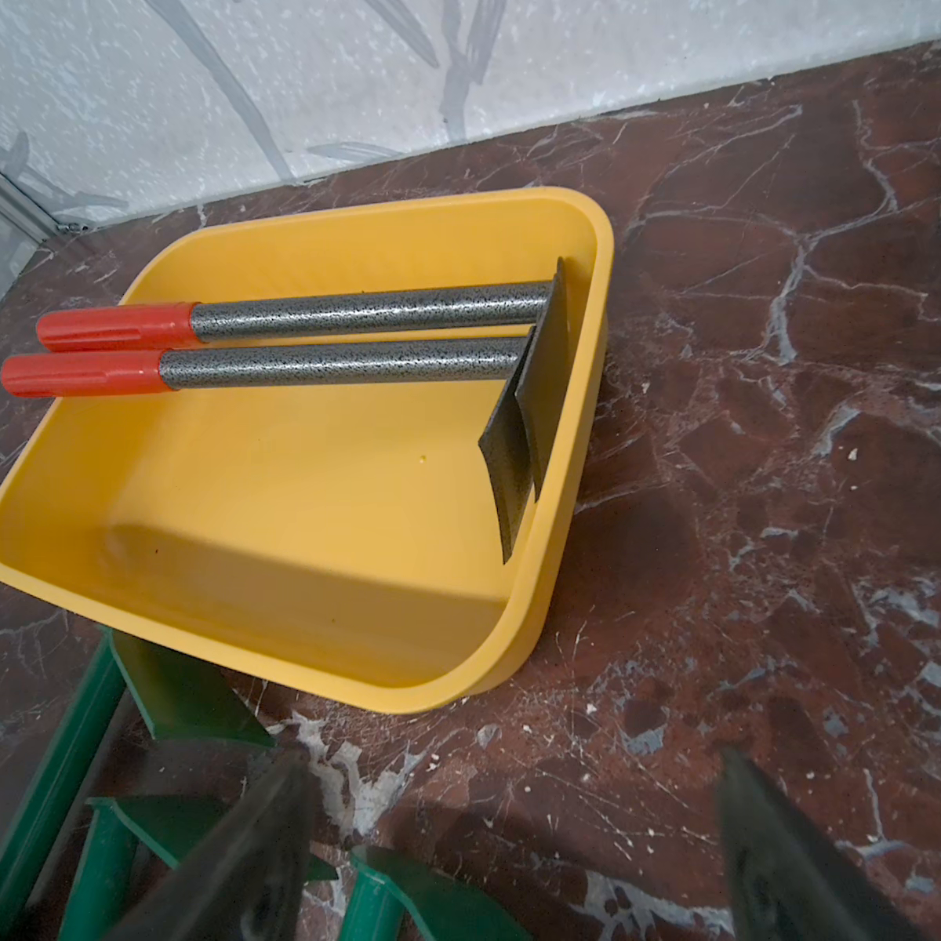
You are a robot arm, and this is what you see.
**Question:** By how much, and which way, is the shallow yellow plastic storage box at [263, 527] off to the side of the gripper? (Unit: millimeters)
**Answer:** 159 millimetres left or so.

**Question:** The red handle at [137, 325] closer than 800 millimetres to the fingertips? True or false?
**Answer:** true

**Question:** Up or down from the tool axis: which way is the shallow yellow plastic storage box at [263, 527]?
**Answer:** In the tool frame, the vertical direction toward the shallow yellow plastic storage box at [263, 527] is down.

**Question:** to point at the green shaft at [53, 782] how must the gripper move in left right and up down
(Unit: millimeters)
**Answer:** 243 millimetres left and 173 millimetres down in the tool frame.

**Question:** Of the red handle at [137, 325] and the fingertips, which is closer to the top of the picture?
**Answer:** The red handle at [137, 325] is closer to the top edge than the fingertips.

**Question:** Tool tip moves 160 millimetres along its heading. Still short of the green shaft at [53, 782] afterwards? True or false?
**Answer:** false

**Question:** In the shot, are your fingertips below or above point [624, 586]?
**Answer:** In the shot, the fingertips are below point [624, 586].

